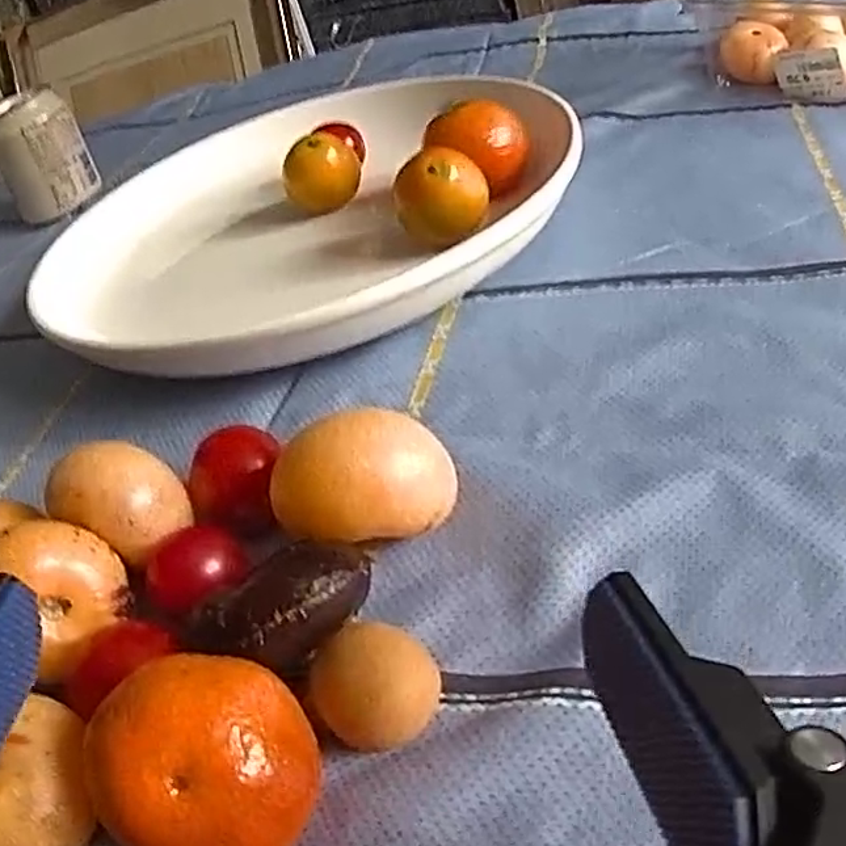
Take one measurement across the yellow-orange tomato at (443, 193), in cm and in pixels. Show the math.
True size: about 3.8 cm
Opposite edges: (402, 223), (479, 168)
Apparent size = sqrt((479 - 402)^2 + (223 - 168)^2) = 95 px
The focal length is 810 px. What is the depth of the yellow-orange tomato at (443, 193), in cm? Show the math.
Depth = focal length * true size / apparent size = 810 * 3.8 / 95 = 32.4 cm
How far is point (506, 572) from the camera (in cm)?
19.5
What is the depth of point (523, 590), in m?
0.19
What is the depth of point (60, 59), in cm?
153.2
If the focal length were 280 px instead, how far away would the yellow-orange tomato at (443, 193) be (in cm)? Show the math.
Depth = focal length * true size / apparent size = 280 * 3.8 / 95 = 11.2 cm
